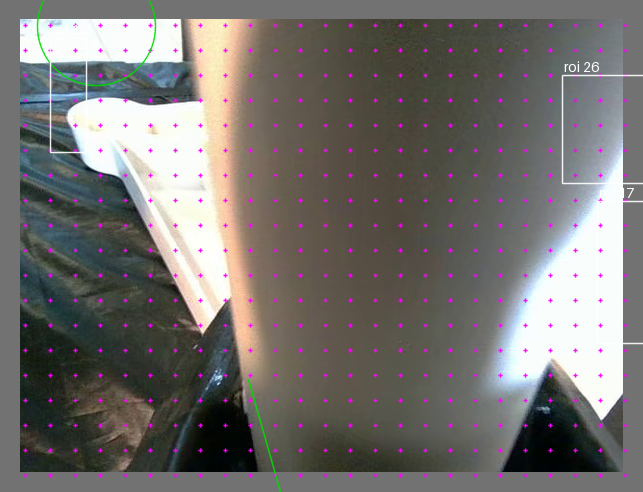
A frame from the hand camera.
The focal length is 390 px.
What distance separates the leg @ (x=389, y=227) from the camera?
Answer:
I'd estimate 5 cm.
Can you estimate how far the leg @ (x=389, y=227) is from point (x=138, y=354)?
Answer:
Roughly 17 cm.
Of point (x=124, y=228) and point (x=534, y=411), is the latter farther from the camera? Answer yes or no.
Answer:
no
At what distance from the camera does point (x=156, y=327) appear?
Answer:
I'd say 19 cm.
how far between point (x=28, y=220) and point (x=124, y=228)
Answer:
Roughly 5 cm in a straight line.
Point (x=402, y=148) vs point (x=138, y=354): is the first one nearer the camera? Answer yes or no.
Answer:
yes
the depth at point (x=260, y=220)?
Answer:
Its depth is about 5 cm.
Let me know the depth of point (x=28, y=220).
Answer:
Roughly 22 cm.
